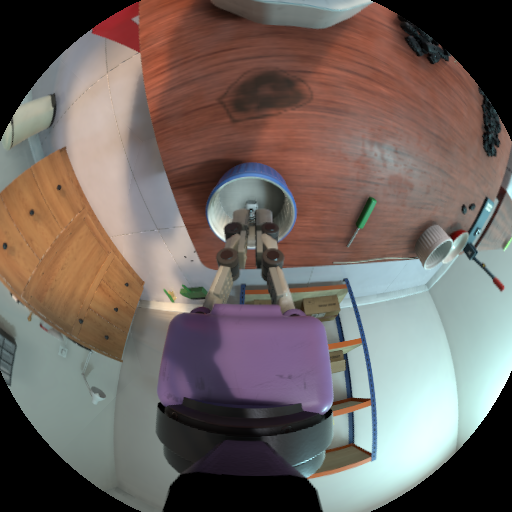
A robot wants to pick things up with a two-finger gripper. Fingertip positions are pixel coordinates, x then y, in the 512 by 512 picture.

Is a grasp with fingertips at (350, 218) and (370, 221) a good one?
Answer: Yes

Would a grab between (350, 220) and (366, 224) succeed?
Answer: Yes

